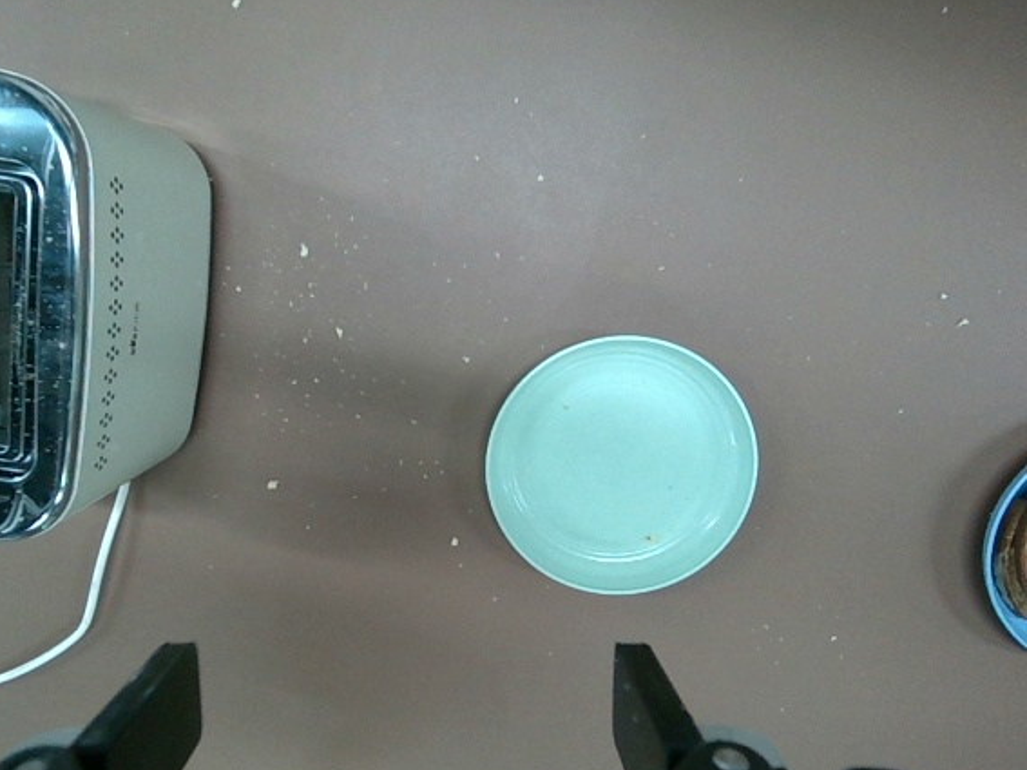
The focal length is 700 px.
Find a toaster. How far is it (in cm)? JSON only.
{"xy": [38, 220], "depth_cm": 34.5}
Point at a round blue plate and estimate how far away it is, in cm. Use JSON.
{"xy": [622, 446], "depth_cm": 53.4}
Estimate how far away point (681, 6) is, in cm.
47.8
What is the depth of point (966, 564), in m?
0.543
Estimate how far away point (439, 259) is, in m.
0.519
